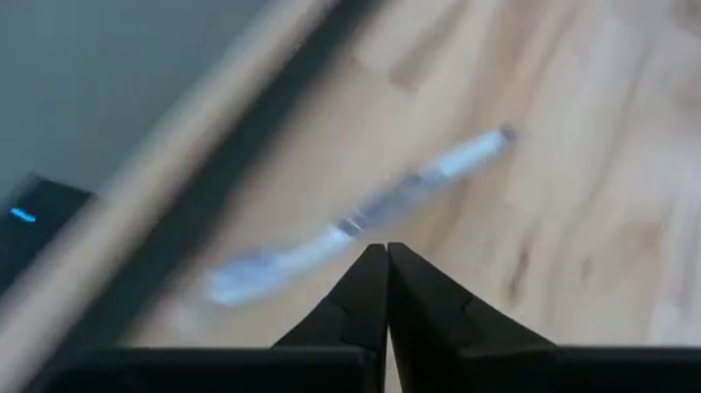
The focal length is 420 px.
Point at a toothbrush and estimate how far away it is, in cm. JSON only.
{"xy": [257, 273], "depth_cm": 19.3}
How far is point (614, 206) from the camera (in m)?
0.25
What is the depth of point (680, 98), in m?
0.29
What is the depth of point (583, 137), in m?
0.26
